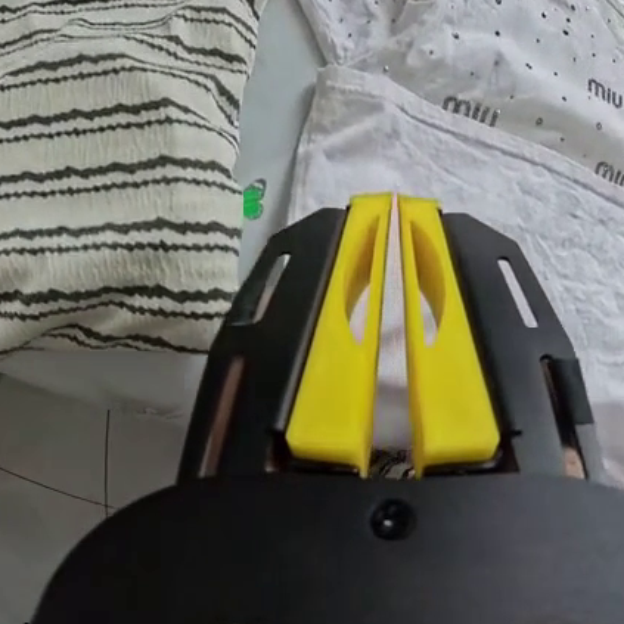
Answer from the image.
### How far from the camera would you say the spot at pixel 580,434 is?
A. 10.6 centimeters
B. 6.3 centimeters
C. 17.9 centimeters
B. 6.3 centimeters

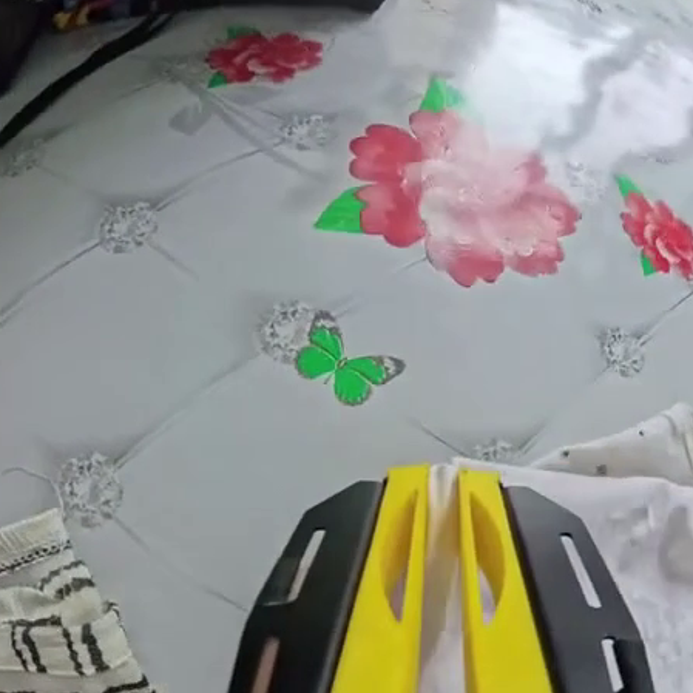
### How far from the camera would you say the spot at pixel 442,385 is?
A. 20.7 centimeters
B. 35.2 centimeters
A. 20.7 centimeters

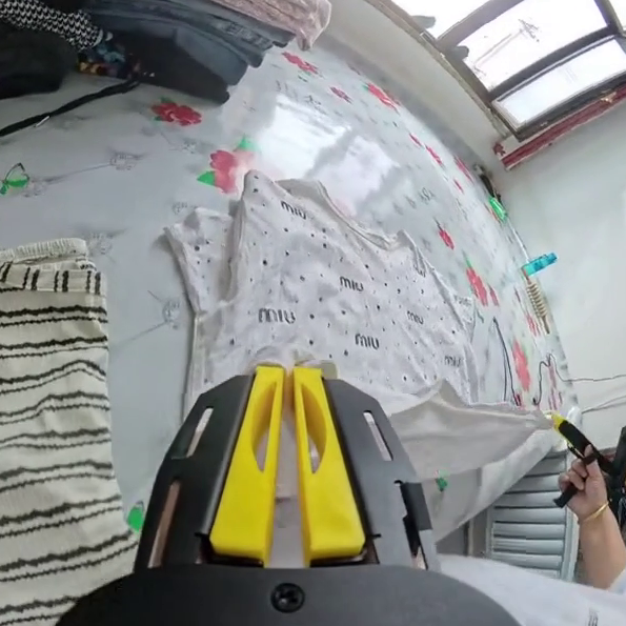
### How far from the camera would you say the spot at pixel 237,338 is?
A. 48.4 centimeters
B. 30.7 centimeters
B. 30.7 centimeters

